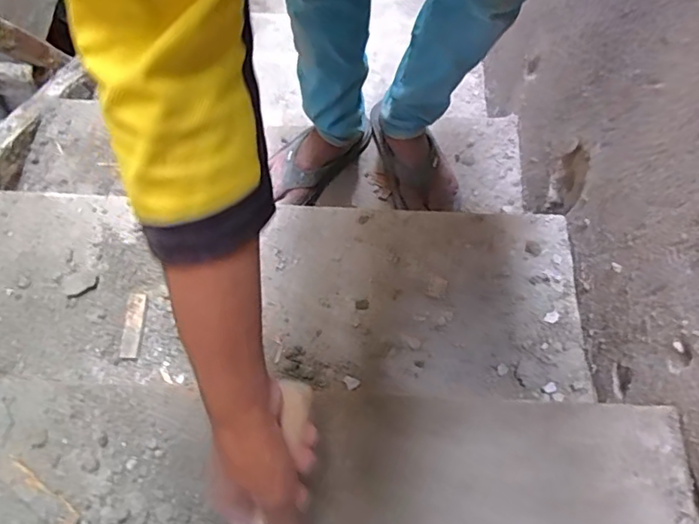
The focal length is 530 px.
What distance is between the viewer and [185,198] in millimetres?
282

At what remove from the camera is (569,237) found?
737 millimetres

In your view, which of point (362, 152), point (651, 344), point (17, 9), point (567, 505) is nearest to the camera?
point (567, 505)

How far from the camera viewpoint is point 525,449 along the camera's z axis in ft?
1.62

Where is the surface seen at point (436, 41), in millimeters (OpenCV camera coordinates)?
(112, -287, 699)

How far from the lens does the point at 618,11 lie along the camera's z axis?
65.5 cm

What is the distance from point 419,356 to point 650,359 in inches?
9.74

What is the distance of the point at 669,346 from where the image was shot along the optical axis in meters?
0.52

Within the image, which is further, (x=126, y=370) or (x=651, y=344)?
(x=126, y=370)

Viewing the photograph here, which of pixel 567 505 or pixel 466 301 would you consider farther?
pixel 466 301

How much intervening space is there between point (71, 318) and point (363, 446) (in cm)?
42.2

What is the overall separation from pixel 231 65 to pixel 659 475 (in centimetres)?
49.2

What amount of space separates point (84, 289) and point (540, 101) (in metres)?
0.74

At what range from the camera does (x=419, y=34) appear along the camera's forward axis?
713 millimetres

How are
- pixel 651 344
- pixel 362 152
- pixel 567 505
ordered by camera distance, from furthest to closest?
pixel 362 152, pixel 651 344, pixel 567 505

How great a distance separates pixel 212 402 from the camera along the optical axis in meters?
0.33

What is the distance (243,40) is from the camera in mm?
277

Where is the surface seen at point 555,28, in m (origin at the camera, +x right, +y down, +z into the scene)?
(0.314, -0.357, 0.832)

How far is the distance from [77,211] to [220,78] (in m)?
0.54

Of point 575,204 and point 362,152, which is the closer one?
point 575,204

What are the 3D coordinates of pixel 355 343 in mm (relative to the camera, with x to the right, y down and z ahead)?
(7, 104, 672)

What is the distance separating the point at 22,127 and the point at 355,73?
58.1 centimetres

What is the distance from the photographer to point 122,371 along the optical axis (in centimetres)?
63.9
